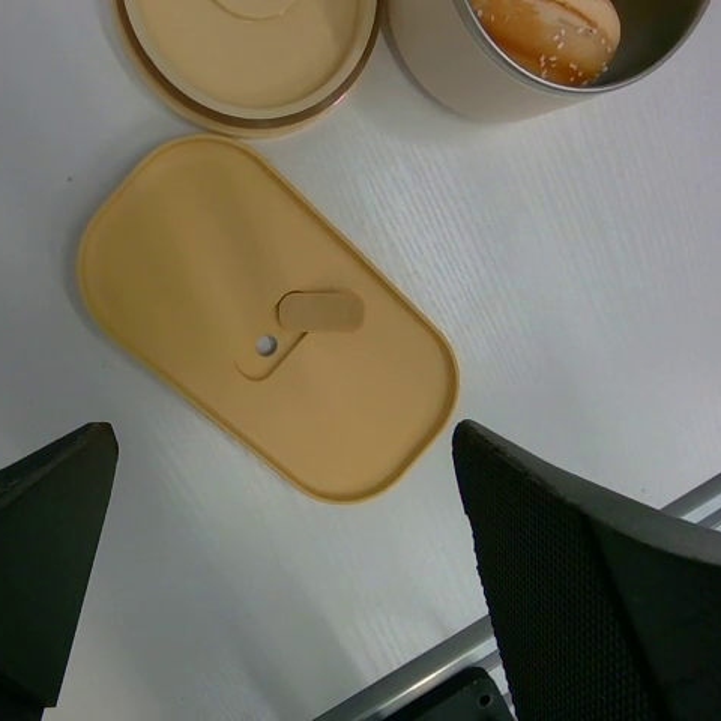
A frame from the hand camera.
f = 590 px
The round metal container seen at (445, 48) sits 17.7 centimetres from the gripper's fingertips.
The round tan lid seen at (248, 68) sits 17.2 centimetres from the gripper's fingertips.
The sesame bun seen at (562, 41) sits 19.1 centimetres from the gripper's fingertips.
